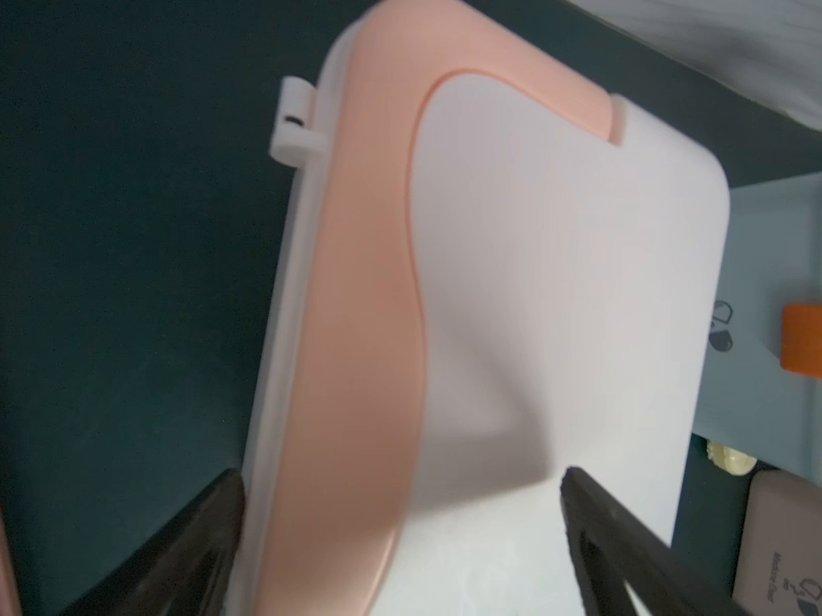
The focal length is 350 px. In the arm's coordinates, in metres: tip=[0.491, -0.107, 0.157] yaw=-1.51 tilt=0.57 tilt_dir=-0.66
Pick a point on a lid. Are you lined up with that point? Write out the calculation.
Lid: pixel (530, 267)
Where the gripper would land: (404, 494)
Error right in the image: about 0.034 m
Error up in the image: about 0.058 m
Image right, in the arm's axes = (cos(yaw), sin(yaw)) = (cos(-1.51), sin(-1.51)) = (0.061, -0.998)
Image up, in the arm's axes = (-sin(yaw), cos(yaw)) = (0.998, 0.061)
Move = error right * image right + error up * image up = 0.034 * (0.061, -0.998) + 0.058 * (0.998, 0.061) = (0.060, -0.030) m
Target = tip + move = (0.491, -0.107) + (0.060, -0.030) = (0.551, -0.137) m
Distance to move = sqrt(0.060^2 + (-0.030)^2) = 0.067 m
Lined up (within 0.02 m)? 0.067 >= 0.02, so no
